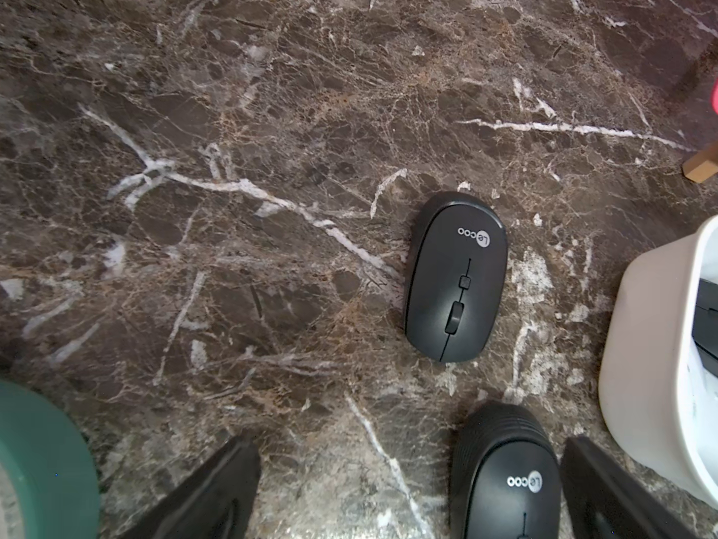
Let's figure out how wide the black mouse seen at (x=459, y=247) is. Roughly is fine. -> Something like 57 millimetres.
